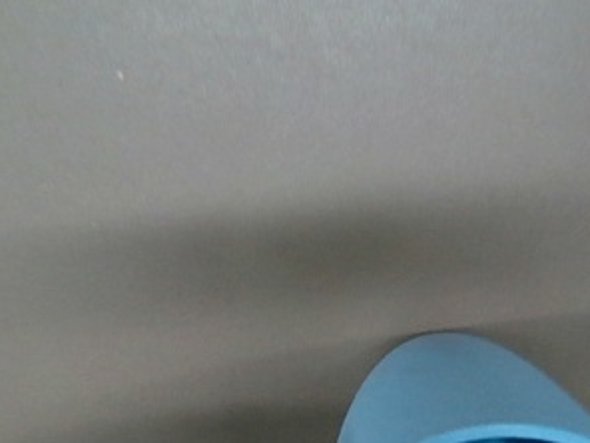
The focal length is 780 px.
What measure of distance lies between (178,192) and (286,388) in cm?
7.1

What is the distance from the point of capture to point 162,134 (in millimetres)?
234

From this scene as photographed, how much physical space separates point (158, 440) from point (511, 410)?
127mm

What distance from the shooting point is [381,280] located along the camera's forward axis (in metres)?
0.239

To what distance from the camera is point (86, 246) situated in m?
0.242

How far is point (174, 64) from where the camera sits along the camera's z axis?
9.05 inches

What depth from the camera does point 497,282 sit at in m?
0.237

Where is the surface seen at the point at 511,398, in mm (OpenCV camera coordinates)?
(52, 42, 181)

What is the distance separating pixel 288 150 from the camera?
0.233 m

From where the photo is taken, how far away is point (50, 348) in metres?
0.249

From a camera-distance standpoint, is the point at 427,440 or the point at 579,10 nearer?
the point at 427,440

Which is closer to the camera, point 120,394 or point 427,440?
point 427,440

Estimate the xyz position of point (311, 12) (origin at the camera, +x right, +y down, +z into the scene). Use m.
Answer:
(0.005, -0.060, 0.225)

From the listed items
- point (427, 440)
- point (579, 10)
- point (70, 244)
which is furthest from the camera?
point (70, 244)

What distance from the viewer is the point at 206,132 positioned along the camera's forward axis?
23.3 cm

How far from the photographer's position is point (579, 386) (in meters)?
0.242

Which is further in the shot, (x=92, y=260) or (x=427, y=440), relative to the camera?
(x=92, y=260)

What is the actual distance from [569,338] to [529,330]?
0.013m

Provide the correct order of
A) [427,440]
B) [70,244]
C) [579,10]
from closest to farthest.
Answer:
1. [427,440]
2. [579,10]
3. [70,244]

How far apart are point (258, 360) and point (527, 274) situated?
8.8cm

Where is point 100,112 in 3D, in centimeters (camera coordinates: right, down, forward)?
(-5.8, -3.2, 23.4)

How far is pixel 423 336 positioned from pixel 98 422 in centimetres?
10.9

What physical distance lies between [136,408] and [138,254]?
0.051m
